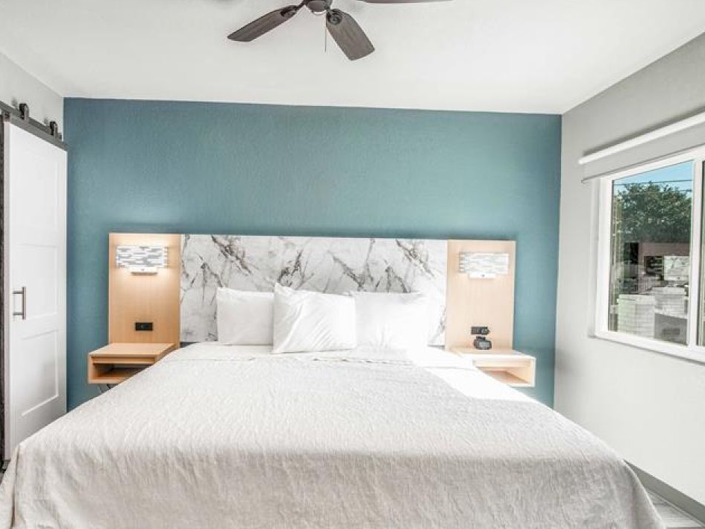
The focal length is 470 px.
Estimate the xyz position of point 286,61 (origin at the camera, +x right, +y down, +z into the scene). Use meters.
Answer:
(-0.42, -1.25, 2.94)

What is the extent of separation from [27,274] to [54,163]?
0.88 meters

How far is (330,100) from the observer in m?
3.61

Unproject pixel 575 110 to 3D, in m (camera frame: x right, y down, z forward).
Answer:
(1.69, -1.18, 3.80)

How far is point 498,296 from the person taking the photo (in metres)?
3.83

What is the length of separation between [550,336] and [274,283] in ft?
7.51

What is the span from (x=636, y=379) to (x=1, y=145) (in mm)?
4206

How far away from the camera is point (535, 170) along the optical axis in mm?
3945

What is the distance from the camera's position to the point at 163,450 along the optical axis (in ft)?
4.81

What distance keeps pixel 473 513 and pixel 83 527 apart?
125 centimetres

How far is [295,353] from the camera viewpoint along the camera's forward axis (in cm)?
292

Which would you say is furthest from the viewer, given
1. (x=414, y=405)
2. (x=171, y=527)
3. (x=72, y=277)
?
(x=72, y=277)

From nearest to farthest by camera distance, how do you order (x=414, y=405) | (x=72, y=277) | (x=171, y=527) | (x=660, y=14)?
(x=171, y=527) < (x=414, y=405) < (x=660, y=14) < (x=72, y=277)

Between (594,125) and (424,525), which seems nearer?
(424,525)

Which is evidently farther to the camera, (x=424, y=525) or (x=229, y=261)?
(x=229, y=261)

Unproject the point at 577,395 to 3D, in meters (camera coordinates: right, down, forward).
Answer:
(1.69, 1.00, 3.68)

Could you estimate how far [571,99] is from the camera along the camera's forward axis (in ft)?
12.0

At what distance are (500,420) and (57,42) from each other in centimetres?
306

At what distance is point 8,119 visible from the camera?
2.77m

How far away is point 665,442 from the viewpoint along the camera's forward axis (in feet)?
9.22

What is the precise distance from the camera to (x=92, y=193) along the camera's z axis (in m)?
3.55

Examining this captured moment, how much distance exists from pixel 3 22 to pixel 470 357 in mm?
3493

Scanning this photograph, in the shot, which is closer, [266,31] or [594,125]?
[266,31]
